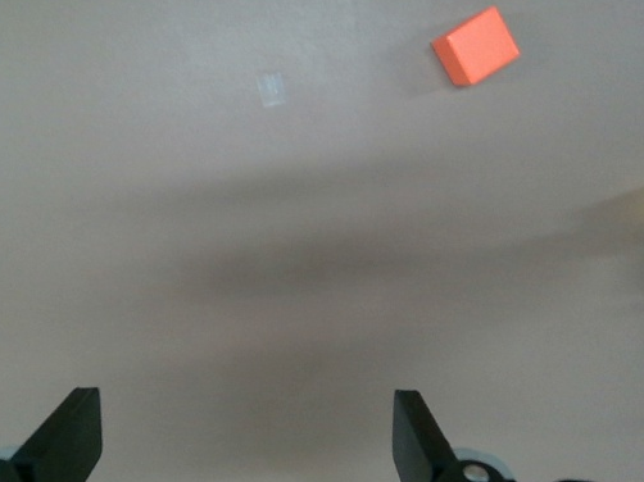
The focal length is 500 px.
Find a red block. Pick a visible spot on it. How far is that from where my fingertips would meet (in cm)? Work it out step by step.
Where the fingertips would meet: pixel (248, 401), depth ≈ 16.4 cm
Red block: pixel (479, 46), depth ≈ 43.6 cm
Ahead = object depth - fingertip depth = 43.6 - 16.4 = 27.2 cm
Right of the fingertips ≈ 18.6 cm
Down from the fingertips ≈ -20.9 cm
Straight-line distance = √(ahead² + right² + down²) = √(27.2² + 18.6² + (-20.9)²) = 39.0 cm
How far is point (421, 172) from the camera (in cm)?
50.9
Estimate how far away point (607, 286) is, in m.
0.534
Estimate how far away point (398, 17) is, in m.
0.476
